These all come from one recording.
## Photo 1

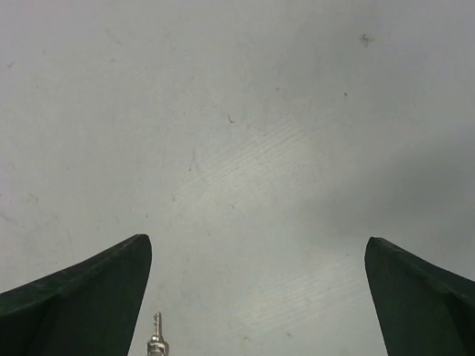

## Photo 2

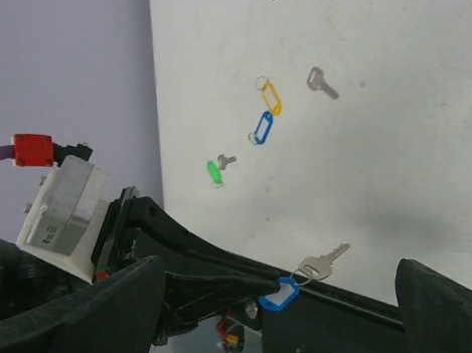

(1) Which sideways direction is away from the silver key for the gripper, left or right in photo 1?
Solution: right
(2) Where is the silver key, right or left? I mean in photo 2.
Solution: right
